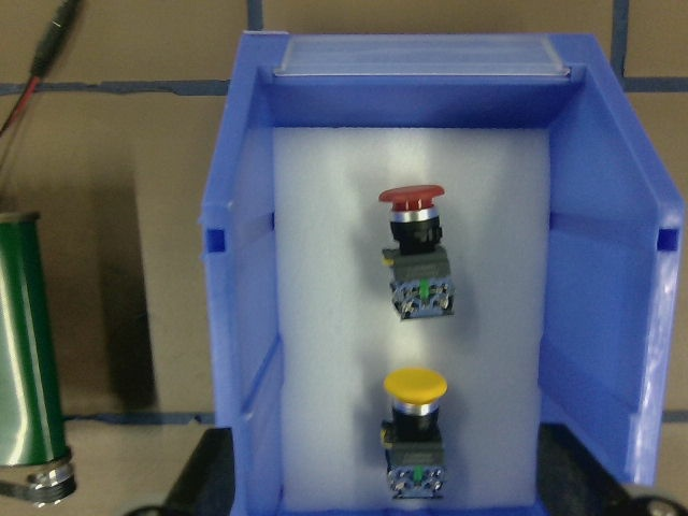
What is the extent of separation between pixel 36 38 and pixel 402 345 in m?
0.320

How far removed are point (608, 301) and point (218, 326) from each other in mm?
190

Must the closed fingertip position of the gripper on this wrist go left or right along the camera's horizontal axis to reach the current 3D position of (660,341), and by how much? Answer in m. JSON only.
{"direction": "right", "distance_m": 0.126}

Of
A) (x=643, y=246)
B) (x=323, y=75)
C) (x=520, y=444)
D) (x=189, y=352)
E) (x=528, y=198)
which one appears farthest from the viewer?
(x=189, y=352)

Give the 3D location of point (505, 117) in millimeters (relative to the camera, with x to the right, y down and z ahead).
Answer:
(96, -84, 301)

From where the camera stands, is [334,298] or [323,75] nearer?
[323,75]

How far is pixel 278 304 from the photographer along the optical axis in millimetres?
328

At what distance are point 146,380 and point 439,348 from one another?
8.43 inches

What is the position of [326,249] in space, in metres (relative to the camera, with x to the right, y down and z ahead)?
(-0.013, -0.005, 0.323)

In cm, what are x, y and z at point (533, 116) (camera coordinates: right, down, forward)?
(11.2, -8.5, 29.9)

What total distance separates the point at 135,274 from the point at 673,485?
42.9 centimetres

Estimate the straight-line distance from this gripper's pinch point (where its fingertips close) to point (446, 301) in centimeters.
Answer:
14.5

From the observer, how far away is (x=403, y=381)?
31.8 cm

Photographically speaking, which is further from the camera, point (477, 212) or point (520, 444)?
point (520, 444)

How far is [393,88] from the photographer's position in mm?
274

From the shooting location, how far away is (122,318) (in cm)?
36.1

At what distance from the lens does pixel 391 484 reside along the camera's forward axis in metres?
0.313

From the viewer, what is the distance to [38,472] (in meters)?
0.304

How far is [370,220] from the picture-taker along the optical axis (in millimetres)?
320

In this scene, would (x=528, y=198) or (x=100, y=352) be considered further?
(x=100, y=352)

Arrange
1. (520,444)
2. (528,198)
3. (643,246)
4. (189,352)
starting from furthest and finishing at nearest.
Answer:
1. (189,352)
2. (520,444)
3. (528,198)
4. (643,246)

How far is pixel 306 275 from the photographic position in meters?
0.325

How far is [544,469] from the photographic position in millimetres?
140

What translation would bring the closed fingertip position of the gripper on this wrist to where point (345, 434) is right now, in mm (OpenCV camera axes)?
(-12, 63, 181)

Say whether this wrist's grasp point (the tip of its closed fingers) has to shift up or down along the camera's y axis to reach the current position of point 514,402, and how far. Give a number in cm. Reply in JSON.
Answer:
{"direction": "down", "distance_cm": 3.9}

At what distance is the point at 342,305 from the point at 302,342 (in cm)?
3.6

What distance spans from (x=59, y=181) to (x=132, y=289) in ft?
0.296
